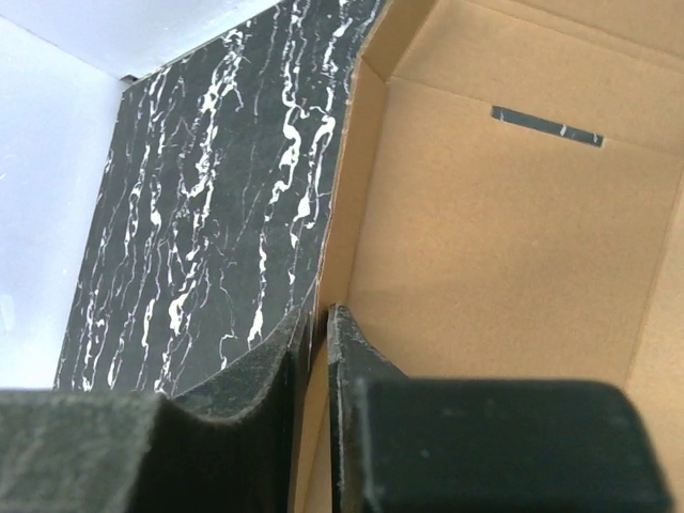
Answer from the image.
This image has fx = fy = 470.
Tell the distance of the fingers tips to the cardboard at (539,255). Use centimetres.
9.4 cm

